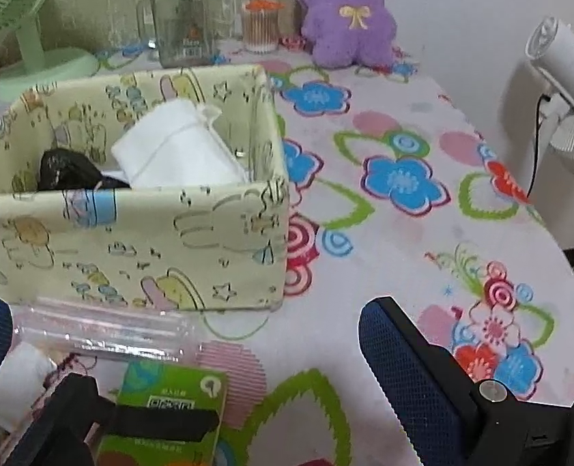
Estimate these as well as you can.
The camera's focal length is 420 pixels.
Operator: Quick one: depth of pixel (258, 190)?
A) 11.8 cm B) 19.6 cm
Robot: B) 19.6 cm
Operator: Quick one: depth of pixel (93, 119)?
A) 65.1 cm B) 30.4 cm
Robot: B) 30.4 cm
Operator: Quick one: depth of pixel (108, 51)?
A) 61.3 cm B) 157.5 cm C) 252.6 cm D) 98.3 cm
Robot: A) 61.3 cm
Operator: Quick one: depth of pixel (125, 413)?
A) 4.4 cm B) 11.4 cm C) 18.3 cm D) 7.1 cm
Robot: C) 18.3 cm
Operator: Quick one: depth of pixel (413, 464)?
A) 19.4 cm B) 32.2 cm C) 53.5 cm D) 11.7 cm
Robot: A) 19.4 cm
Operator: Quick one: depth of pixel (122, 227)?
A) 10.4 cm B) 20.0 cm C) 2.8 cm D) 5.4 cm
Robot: B) 20.0 cm
